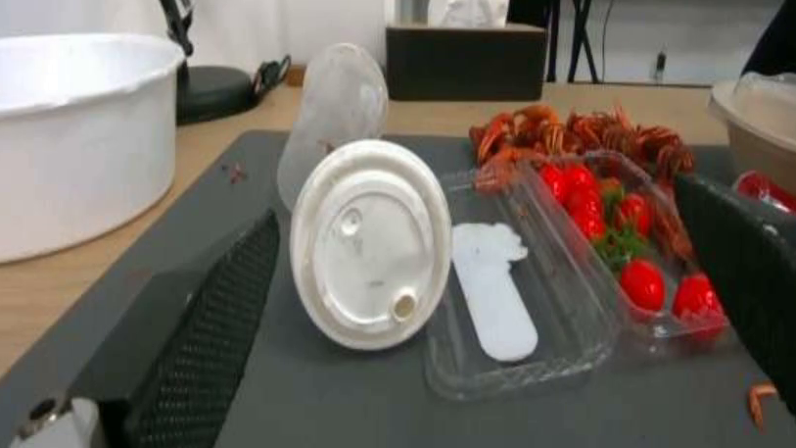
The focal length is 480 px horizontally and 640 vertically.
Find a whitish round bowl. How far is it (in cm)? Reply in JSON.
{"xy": [70, 115], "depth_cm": 34.7}
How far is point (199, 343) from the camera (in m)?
0.08
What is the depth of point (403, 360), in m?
0.28
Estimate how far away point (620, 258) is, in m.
0.34
